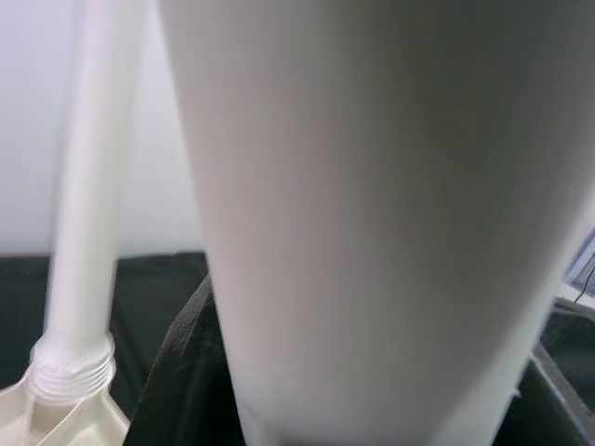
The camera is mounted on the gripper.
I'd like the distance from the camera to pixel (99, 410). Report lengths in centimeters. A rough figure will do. 34 cm.
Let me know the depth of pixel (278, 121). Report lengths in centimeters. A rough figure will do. 5 cm.
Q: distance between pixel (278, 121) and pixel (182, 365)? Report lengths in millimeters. 44 mm.
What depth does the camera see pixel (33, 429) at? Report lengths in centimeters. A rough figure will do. 31 cm.
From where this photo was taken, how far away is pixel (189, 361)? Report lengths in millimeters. 64 mm.
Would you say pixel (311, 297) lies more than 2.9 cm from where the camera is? Yep.
